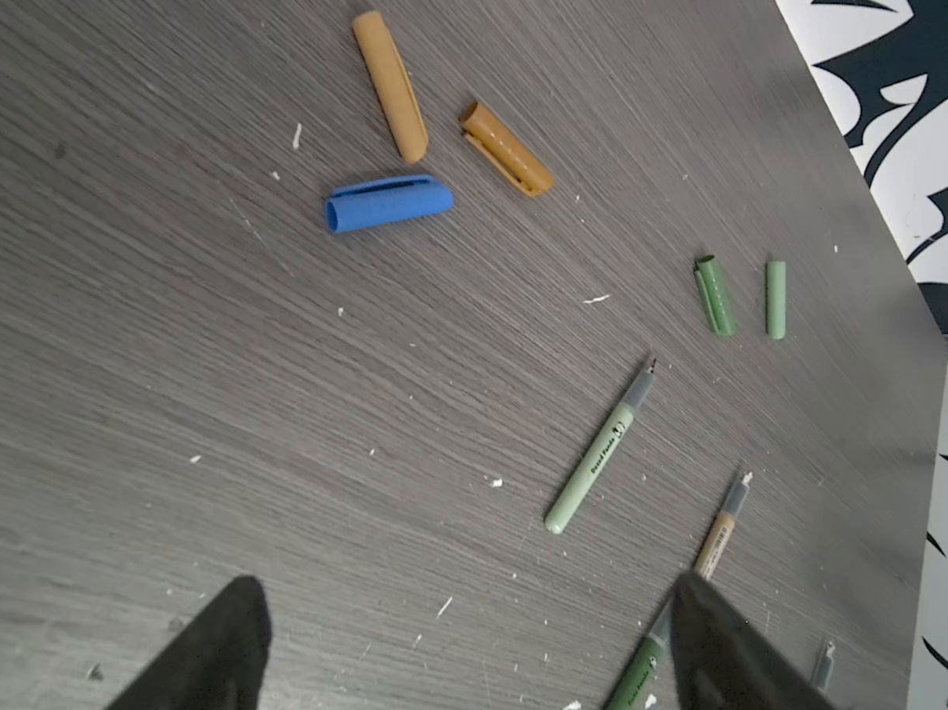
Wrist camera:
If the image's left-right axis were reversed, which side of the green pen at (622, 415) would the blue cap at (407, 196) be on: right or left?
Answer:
right
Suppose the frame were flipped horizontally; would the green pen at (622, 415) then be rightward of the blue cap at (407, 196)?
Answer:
no
